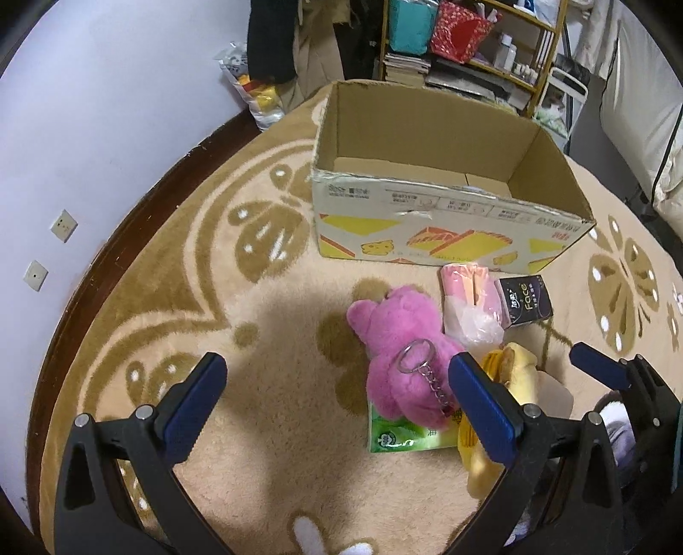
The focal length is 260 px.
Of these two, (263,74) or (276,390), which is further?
(263,74)

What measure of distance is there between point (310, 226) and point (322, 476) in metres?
0.231

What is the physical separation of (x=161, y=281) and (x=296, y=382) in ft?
0.607

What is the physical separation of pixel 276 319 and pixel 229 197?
176mm

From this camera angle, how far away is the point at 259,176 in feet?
1.019

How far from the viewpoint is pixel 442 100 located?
20.7cm

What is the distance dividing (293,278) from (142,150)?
95.7cm

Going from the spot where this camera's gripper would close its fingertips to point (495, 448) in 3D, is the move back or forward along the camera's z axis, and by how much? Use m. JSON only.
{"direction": "back", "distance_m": 0.070}

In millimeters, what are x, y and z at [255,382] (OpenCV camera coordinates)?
(-64, 81, 189)

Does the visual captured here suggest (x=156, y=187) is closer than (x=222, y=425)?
No

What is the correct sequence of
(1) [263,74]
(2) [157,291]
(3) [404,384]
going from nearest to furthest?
(3) [404,384], (2) [157,291], (1) [263,74]

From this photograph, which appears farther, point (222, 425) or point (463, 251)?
point (463, 251)

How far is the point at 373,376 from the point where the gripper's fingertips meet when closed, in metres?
0.042

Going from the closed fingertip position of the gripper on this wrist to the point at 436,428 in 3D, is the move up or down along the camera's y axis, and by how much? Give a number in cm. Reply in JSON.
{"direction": "down", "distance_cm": 5.5}

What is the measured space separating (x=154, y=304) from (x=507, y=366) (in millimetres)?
315

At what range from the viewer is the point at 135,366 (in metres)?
0.198

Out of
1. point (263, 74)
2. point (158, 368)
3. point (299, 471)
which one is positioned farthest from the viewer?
point (263, 74)

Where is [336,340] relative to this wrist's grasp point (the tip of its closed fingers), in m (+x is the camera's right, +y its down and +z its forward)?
(-0.001, 0.015, 0.079)

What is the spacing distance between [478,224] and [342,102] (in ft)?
0.582

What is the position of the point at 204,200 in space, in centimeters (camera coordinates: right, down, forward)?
(-17.2, -10.1, 29.7)

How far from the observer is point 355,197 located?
162 mm

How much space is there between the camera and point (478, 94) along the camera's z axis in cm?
79.4

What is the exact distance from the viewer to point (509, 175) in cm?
27.7

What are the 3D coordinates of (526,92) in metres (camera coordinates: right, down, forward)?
(0.800, -0.793, 0.681)

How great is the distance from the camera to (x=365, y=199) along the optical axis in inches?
6.39

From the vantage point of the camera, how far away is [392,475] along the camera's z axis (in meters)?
0.160

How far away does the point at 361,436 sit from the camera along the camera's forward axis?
174 mm
